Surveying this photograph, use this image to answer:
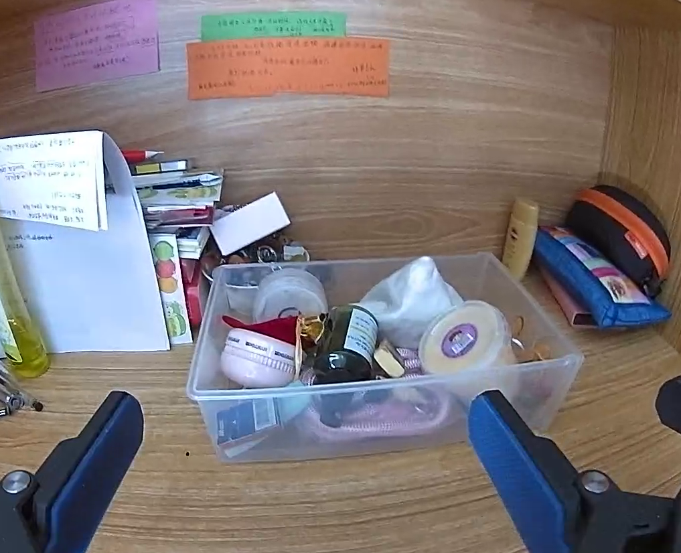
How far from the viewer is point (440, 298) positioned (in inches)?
11.79

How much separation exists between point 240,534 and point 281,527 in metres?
0.03

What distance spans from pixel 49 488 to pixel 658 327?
0.56 m

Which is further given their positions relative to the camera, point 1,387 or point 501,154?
point 501,154

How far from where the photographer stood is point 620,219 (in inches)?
15.26

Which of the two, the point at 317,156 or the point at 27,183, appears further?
the point at 317,156

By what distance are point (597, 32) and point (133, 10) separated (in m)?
0.56

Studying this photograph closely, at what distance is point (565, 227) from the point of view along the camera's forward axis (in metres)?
0.49

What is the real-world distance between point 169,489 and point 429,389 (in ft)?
0.60

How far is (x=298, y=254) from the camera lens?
40.8 centimetres

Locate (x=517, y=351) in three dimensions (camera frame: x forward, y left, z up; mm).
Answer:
(321, -151, -63)

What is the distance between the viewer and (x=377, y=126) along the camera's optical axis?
42.6cm

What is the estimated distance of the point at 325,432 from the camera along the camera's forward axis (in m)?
0.25

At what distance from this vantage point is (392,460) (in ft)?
0.88

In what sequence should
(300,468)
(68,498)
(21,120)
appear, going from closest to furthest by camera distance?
1. (68,498)
2. (300,468)
3. (21,120)

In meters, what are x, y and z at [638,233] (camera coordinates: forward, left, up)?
(0.367, -0.331, 0.048)

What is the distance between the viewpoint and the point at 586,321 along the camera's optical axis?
40.1 centimetres

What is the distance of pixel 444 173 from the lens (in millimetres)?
463

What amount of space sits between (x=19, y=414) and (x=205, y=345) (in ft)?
0.66

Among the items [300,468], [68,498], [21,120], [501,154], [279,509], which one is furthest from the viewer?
[501,154]

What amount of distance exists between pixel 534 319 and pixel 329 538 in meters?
0.22

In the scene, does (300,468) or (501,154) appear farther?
(501,154)

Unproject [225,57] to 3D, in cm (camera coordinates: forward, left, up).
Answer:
(36.3, 11.2, 22.3)
